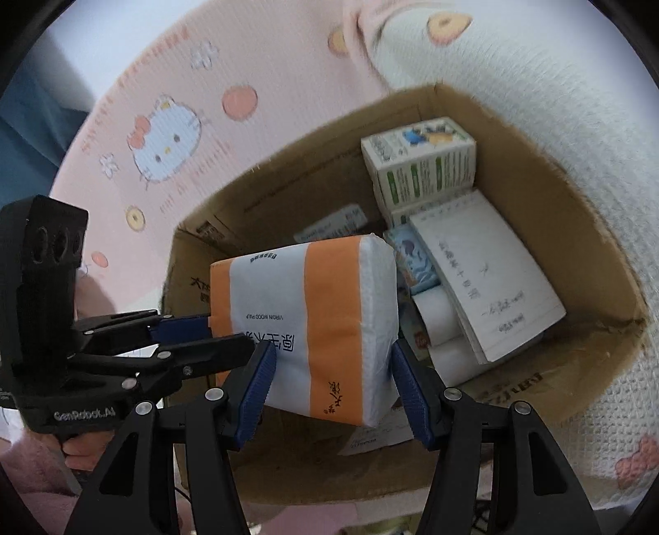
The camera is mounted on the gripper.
How far away does the tissue pack at (309, 324) sit from the point where this was shot (m)? Number only. Answer: 0.117
For this image, determine the depth of the surface at (226, 302). In m, please. Number only. Answer: 0.148
How much distance separates the camera from the surface at (403, 122) (m)? Number only. Answer: 0.194
Quick one: how much further out is the surface at (442, 323) than the surface at (391, 335) (m)? Number only. Answer: 0.058
Guess how far the surface at (300, 170) is from the lens. In m, please. Number only. Answer: 0.219
Which is at a greater distance from the camera, the surface at (368, 118) or the surface at (207, 211)? Answer: surface at (207, 211)
